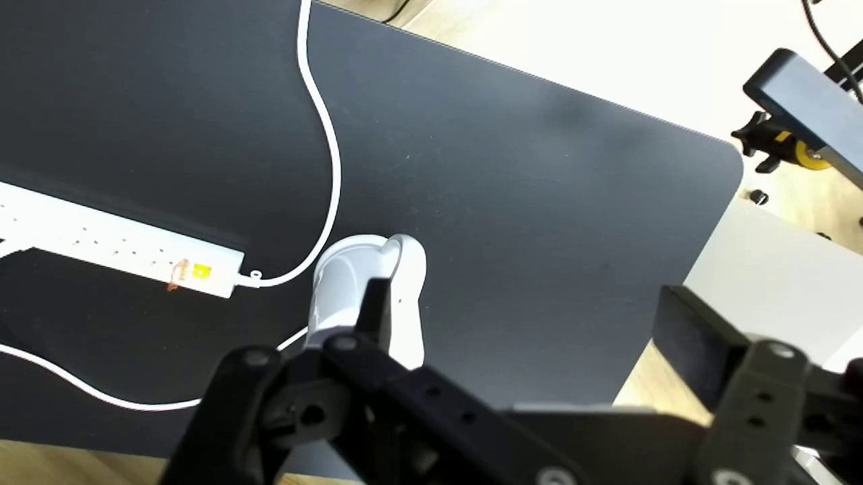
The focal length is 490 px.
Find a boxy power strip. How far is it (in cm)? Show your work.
Position in the image: (61, 228)
Opposite edges: (108, 266), (122, 217)
Apparent size = √((122 − 108)² + (266 − 217)²) = 51 px
Physical size ≈ 6.1 cm
Depth = focal length × physical size ÷ apparent size = 490 × 6.1 ÷ 51 = 58.6 cm
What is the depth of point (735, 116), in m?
1.55
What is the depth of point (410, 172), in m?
0.62
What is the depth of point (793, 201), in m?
1.56
